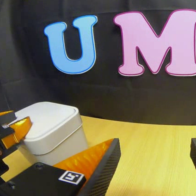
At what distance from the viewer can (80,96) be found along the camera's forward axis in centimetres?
83.7

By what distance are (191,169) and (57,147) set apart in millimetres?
448

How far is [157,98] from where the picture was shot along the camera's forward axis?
2.080 ft

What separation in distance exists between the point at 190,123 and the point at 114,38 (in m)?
0.596

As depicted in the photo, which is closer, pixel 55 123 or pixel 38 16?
pixel 55 123

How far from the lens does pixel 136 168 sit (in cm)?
48.3

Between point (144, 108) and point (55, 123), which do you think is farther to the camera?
point (144, 108)

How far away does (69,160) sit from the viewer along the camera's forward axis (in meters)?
0.115

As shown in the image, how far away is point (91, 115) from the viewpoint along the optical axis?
2.953 ft

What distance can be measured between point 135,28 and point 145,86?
0.289 m

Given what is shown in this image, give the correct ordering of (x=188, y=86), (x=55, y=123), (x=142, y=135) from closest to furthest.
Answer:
(x=55, y=123) → (x=188, y=86) → (x=142, y=135)

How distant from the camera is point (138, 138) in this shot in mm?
660

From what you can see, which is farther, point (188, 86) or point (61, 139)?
point (188, 86)

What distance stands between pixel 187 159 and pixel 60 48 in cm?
81.1

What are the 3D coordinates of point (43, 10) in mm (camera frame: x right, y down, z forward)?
(-356, -510, 654)

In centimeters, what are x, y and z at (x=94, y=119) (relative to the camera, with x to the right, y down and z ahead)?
(-2.6, 15.0, 89.3)

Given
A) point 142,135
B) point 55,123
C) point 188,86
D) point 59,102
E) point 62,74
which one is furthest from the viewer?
point 59,102

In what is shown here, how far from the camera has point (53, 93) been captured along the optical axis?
2.925 ft

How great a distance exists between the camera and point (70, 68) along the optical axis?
0.742 meters

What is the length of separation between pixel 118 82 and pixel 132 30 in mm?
277

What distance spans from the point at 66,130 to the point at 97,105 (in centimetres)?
46.1

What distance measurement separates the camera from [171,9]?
0.407 m

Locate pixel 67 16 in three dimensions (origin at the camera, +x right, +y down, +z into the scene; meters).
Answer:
(-0.186, -0.429, 0.617)
